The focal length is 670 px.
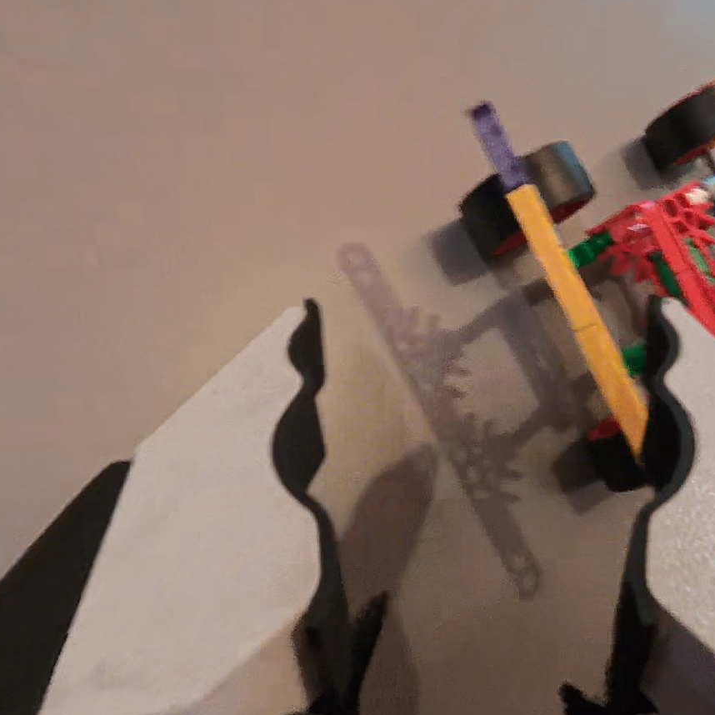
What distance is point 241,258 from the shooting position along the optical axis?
0.202m

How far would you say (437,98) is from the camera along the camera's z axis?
0.242 m

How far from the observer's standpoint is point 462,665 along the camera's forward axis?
0.192m

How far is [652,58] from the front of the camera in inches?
11.52

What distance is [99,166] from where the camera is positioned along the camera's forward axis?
196mm

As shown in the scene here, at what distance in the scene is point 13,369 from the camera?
177 millimetres
